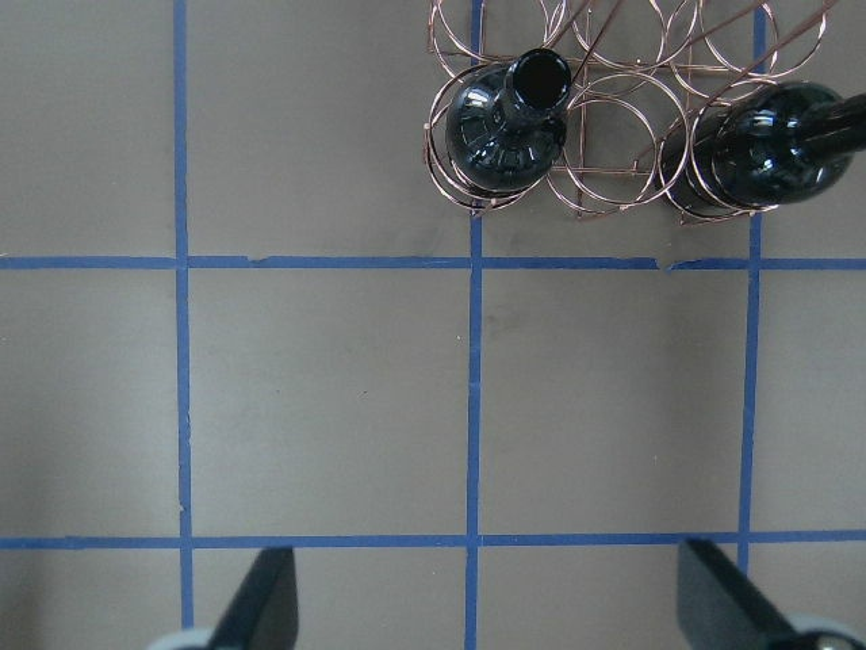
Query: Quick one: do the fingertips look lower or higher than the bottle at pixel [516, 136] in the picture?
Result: Lower.
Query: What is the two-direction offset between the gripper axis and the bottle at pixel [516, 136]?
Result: Right by 0.030 m / up by 0.143 m.
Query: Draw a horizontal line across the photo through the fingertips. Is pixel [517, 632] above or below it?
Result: Below.
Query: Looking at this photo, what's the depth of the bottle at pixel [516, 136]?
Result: 0.334 m.
